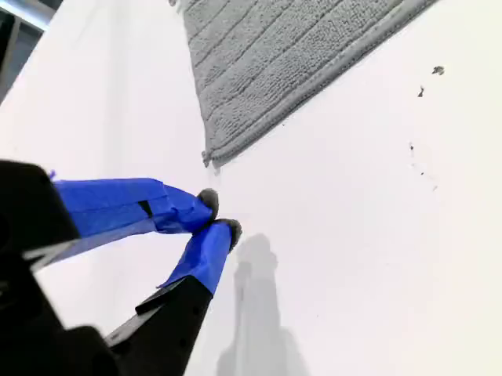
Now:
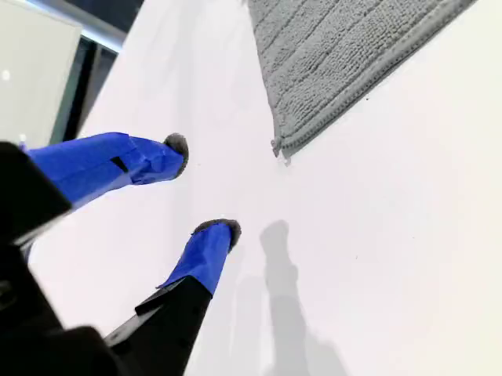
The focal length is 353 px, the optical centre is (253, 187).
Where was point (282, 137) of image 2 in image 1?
[212, 149]
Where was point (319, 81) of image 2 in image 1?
[245, 102]
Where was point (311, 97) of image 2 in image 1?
[238, 116]
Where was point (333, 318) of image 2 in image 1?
[250, 308]
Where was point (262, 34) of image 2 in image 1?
[196, 48]
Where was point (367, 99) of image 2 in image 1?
[283, 125]
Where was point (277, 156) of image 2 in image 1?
[207, 166]
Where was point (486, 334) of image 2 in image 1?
[357, 318]
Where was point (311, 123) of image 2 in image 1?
[237, 140]
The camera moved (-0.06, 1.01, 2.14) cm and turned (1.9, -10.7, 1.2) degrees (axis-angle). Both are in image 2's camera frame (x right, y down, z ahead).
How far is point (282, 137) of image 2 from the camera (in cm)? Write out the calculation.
Same point in image 1: (212, 149)
Lens distortion: small
With the camera's turn undone = (212, 149) rotated by (-1.9, 10.7, -1.2) degrees = (278, 161)
Shift in y = 161 - 137 = 24 px
Pixels from centre = 161 - 187 = -26 px
Depth = (focal length * move down - pixels from centre * move ahead) / shift = (353 * 1.01 - (-26) * 2.14) / 24 = (356.53 - (-55.64)) / 24 = 412.17 / 24 = 17.2 cm
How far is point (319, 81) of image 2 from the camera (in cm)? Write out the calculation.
Same point in image 1: (245, 102)
Lens distortion: small
With the camera's turn undone = (245, 102) rotated by (-1.9, 10.7, -1.2) degrees = (310, 113)
Shift in y = 113 - 81 = 32 px
Pixels from centre = 113 - 187 = -74 px
Depth = (focal length * move down - pixels from centre * move ahead) / shift = (353 * 1.01 - (-74) * 2.14) / 32 = (356.53 - (-158.36)) / 32 = 514.89 / 32 = 16.1 cm
